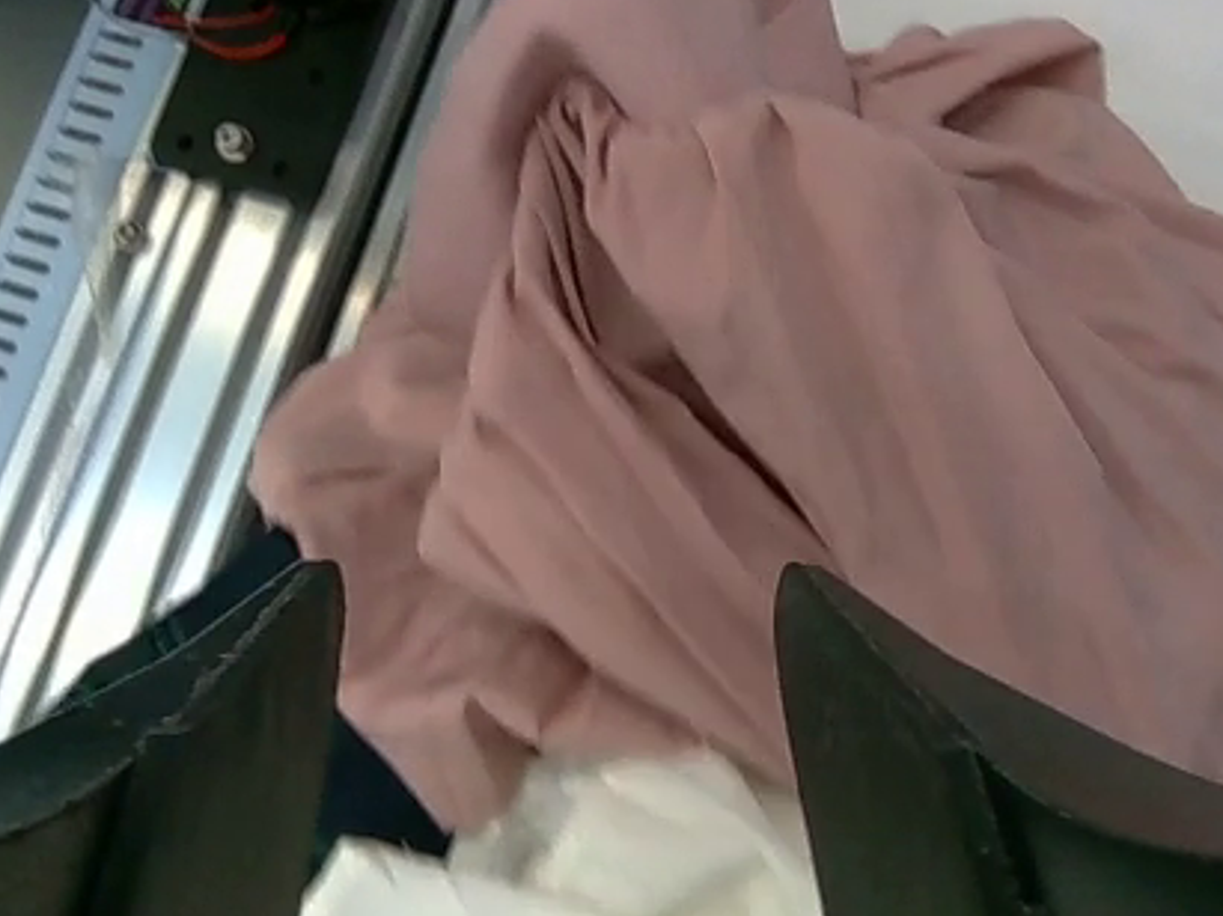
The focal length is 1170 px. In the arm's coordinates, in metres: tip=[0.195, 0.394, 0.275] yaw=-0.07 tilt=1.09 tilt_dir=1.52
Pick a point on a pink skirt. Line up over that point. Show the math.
Pink skirt: at (858, 310)
Going straight down, the gripper lands at: (580, 636)
Error right in the picture: about 0.060 m
Error up in the picture: about 0.068 m
Picture right, in the arm's axes = (cos(yaw), sin(yaw)) = (cos(-0.07), sin(-0.07)) = (0.998, -0.070)
Picture up, in the arm's axes = (-sin(yaw), cos(yaw)) = (0.070, 0.998)
Move = error right * picture right + error up * picture up = 0.060 * (0.998, -0.070) + 0.068 * (0.070, 0.998) = (0.065, 0.064) m
Goal = tip + move = (0.195, 0.394) + (0.065, 0.064) = (0.260, 0.458) m
Length of the move = sqrt(0.065^2 + 0.064^2) = 0.091 m
Lined up before the move (within 0.02 m)? 0.091 >= 0.02, so no
